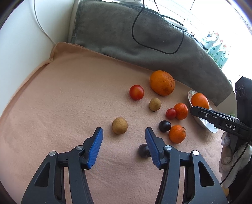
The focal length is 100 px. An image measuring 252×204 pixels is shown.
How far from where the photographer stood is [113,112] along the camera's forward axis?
0.168 m

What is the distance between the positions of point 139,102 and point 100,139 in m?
0.129

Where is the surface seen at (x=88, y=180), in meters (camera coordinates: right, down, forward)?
(-0.044, 0.095, 0.085)

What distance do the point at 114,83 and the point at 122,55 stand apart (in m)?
0.115

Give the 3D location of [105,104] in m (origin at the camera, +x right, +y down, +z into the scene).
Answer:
(-0.034, -0.001, 0.174)

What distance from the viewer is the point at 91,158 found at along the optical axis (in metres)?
0.067

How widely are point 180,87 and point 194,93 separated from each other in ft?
0.216

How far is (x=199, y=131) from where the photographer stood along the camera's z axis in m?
0.208

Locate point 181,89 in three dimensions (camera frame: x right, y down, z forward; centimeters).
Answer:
(21.1, -5.4, 31.1)

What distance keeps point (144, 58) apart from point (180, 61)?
0.120m

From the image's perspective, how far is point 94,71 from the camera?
8.75 inches

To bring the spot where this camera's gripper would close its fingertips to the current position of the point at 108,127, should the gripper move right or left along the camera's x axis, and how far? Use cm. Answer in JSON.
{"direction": "left", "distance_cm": 2.5}

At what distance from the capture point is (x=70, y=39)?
22.5cm

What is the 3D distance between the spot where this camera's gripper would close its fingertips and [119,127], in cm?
0.8

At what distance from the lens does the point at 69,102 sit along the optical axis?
0.149 metres

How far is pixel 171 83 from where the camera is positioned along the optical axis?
22.1 cm

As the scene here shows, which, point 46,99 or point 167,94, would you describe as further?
point 167,94

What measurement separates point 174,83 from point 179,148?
167 millimetres

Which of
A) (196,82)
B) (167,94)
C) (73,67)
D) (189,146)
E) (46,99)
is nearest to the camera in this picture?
(46,99)

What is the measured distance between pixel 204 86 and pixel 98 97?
0.448 metres

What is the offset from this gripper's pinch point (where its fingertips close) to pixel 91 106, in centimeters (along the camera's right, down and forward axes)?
(-5.7, -3.0, 2.9)

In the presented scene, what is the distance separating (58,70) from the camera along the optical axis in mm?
188

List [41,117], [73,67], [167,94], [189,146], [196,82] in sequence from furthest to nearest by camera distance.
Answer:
[196,82] → [167,94] → [73,67] → [189,146] → [41,117]

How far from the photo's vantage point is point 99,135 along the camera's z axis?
9.9cm

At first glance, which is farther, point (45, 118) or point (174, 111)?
point (174, 111)

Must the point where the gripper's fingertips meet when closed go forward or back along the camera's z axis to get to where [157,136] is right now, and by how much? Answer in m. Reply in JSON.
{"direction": "forward", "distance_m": 0.034}

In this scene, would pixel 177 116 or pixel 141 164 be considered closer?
pixel 141 164
